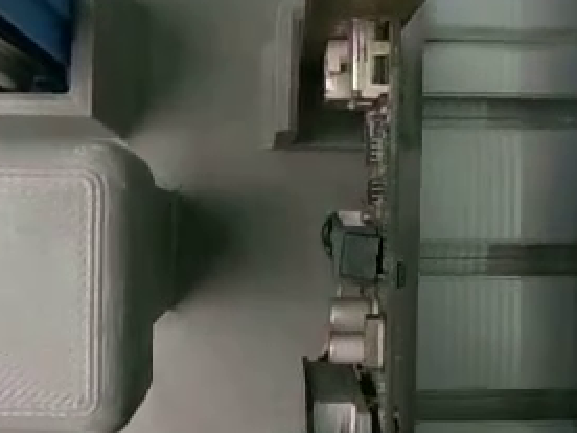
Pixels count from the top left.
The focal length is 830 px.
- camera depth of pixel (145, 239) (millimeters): 82
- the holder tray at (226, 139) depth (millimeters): 214
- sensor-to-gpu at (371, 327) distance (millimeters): 145
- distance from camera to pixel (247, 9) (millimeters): 215
